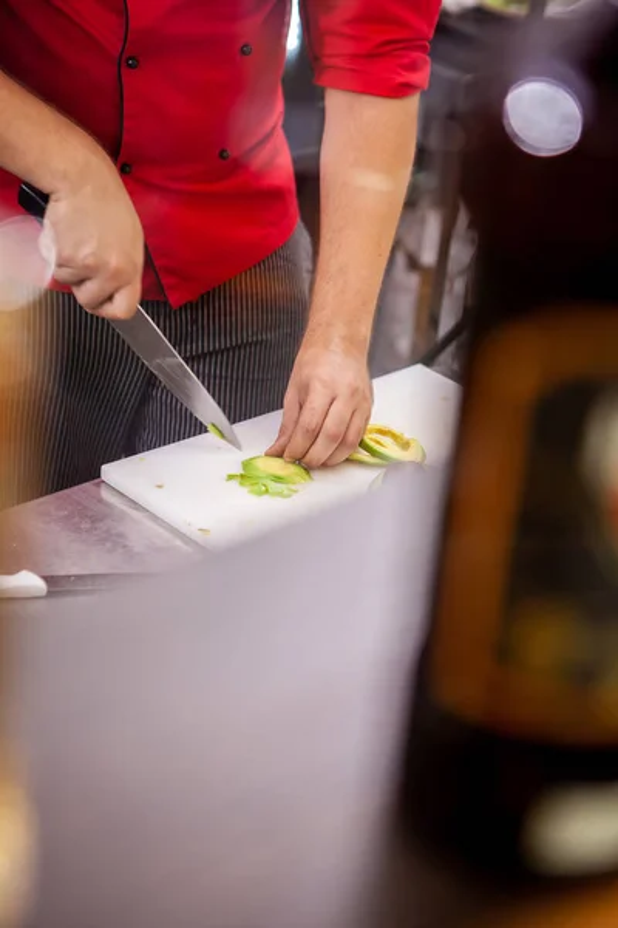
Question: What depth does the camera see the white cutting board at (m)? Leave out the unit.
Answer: 1.39

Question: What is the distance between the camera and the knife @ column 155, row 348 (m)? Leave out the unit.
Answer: 1.49

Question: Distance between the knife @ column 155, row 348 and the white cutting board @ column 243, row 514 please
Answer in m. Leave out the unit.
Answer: 0.19

